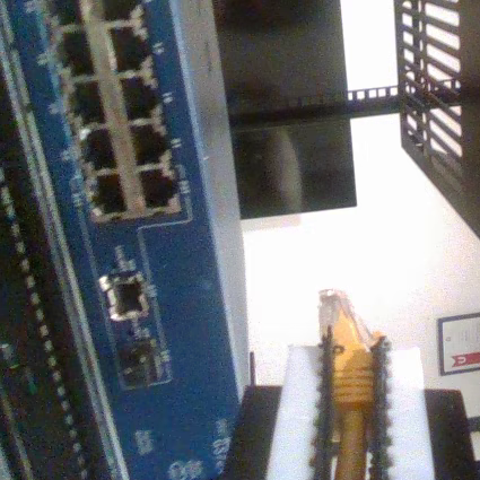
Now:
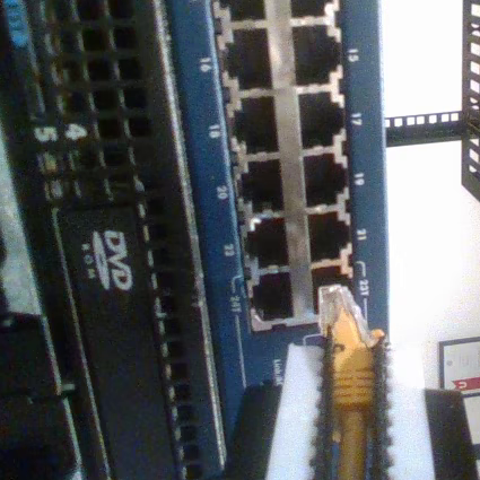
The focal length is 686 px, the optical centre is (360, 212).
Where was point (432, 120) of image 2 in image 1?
[393, 92]
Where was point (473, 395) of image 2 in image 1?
[473, 370]
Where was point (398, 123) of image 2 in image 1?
[360, 96]
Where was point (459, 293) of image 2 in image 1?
[455, 270]
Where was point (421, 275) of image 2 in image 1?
[418, 253]
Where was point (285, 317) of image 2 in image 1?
[119, 214]
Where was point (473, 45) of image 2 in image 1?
[405, 16]
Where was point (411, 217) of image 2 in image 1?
[407, 196]
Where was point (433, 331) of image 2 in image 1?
[431, 308]
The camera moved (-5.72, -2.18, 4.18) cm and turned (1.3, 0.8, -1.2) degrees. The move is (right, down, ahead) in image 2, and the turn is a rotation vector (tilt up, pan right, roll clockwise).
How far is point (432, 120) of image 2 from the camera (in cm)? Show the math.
Same point in image 1: (393, 92)
Lens distortion: small
With the camera's turn undone = (393, 92) rotated by (-1.3, -0.8, 1.2) degrees = (386, 109)
Parallax in x = 386 - 432 = -46 px
Pixels from centre = 386 - 360 = 26 px
Depth = (focal length * move right - pixels from centre * move ahead) / parallax = (686 * (-5.72) - 26 * 4.18) / (-46) = (-3923.92 - 108.68) / (-46) = -4032.6 / (-46) = 87.7 cm
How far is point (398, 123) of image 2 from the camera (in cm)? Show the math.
Same point in image 1: (360, 96)
Lens distortion: small
With the camera's turn undone = (360, 96) rotated by (-1.3, -0.8, 1.2) degrees = (353, 112)
Parallax in x = 353 - 398 = -45 px
Pixels from centre = 353 - 360 = -7 px
Depth = (focal length * move right - pixels from centre * move ahead) / parallax = (686 * (-5.72) - (-7) * 4.18) / (-45) = (-3923.92 - (-29.26)) / (-45) = -3894.66 / (-45) = 86.5 cm
